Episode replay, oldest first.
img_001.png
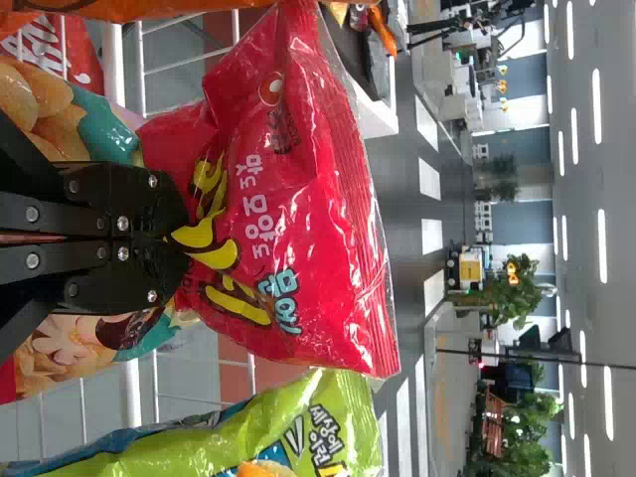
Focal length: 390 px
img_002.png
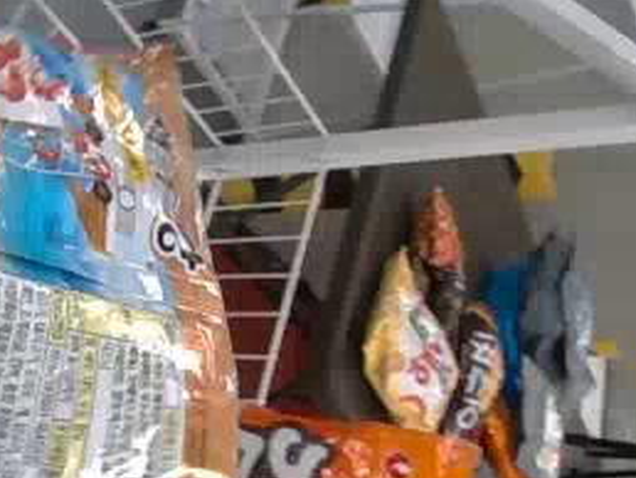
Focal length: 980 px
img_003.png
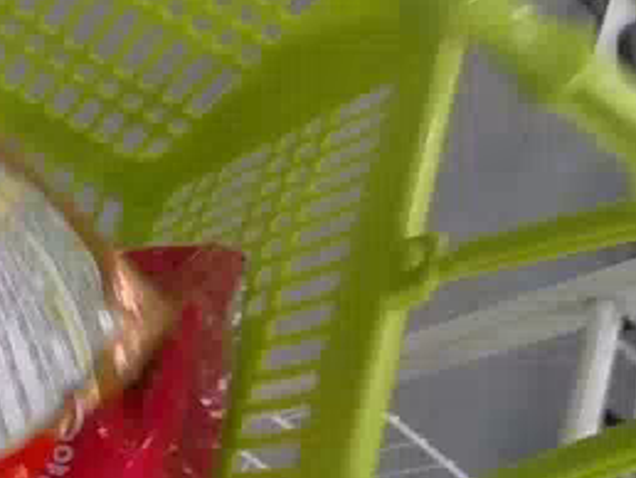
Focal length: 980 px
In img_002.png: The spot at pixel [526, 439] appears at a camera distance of 1626 millimetres.
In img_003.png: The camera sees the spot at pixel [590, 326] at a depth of 382 millimetres.
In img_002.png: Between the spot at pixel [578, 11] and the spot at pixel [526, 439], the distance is 1255 millimetres.
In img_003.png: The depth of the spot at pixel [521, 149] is 2075 millimetres.
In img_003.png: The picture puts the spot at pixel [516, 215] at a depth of 2006 millimetres.
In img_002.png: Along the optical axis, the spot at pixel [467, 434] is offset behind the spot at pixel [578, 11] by 1047 millimetres.
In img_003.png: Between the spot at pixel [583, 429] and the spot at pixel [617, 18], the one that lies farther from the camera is the spot at pixel [617, 18].
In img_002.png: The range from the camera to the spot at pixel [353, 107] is 2385 millimetres.
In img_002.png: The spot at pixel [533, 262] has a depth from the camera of 1712 millimetres.
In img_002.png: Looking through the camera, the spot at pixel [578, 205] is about 2077 millimetres away.
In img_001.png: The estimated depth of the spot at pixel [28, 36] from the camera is 219 millimetres.
